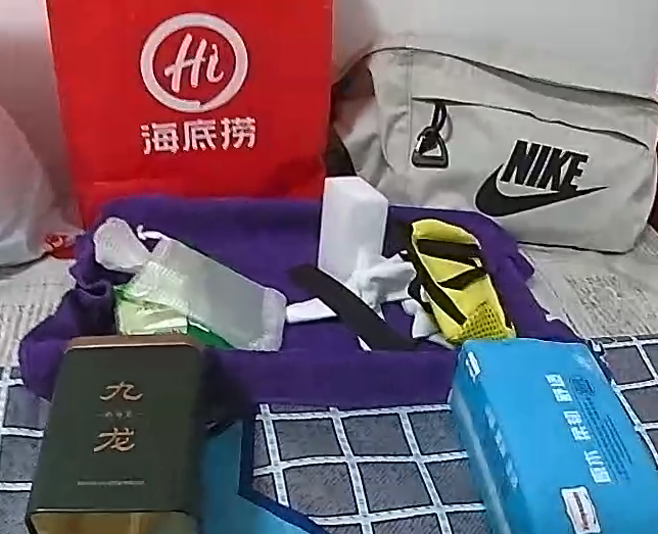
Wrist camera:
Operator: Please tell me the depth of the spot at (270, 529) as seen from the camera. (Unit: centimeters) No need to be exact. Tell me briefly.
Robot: The camera is separated from the spot at (270, 529) by 30 centimetres.
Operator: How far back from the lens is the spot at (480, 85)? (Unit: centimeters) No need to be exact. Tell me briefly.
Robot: The depth of the spot at (480, 85) is 56 centimetres.
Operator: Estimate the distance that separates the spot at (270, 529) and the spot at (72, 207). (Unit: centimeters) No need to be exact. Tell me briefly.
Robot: The real-world distance between the spot at (270, 529) and the spot at (72, 207) is approximately 39 centimetres.
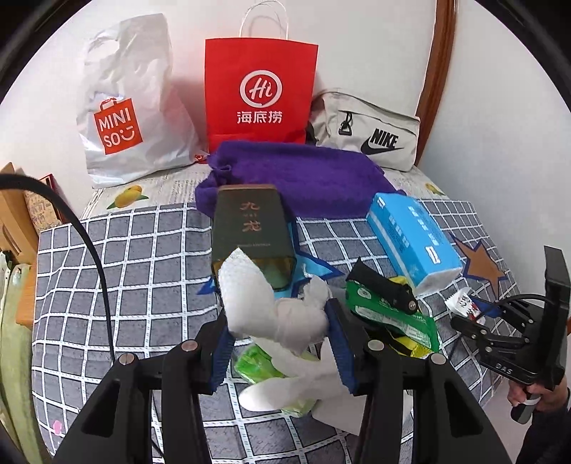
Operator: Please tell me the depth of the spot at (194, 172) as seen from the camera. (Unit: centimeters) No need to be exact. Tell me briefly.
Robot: The camera is separated from the spot at (194, 172) by 39 centimetres.
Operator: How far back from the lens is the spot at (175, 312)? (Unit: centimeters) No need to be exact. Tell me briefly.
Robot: The depth of the spot at (175, 312) is 21 centimetres.
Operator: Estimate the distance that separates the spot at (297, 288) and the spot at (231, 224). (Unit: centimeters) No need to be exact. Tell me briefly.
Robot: The real-world distance between the spot at (297, 288) and the spot at (231, 224) is approximately 10 centimetres.
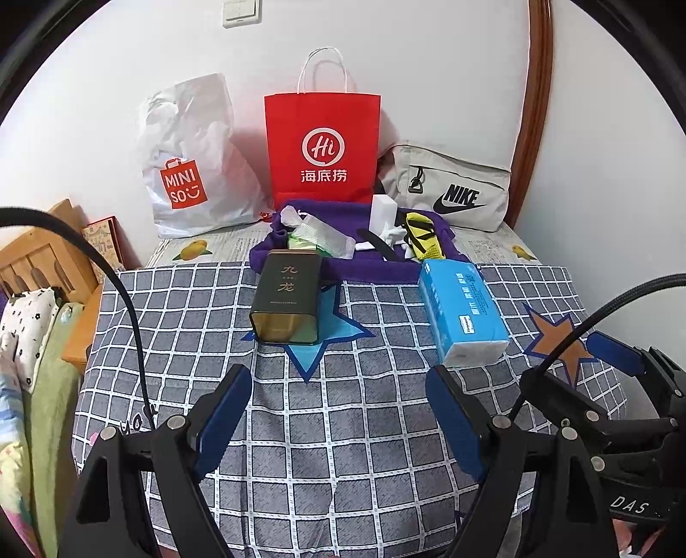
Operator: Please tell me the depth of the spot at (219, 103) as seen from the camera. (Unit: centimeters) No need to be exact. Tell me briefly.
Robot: The camera is separated from the spot at (219, 103) by 33 centimetres.
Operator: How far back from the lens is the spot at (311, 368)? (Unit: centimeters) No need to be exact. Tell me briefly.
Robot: The depth of the spot at (311, 368) is 30 centimetres.
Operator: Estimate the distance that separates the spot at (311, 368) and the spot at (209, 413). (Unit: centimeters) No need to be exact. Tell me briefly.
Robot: The real-world distance between the spot at (311, 368) and the spot at (209, 413) is approximately 23 centimetres.
